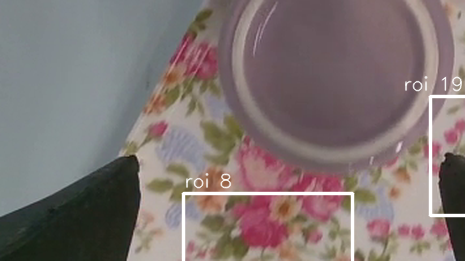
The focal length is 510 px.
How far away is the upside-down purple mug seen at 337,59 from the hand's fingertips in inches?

1.8

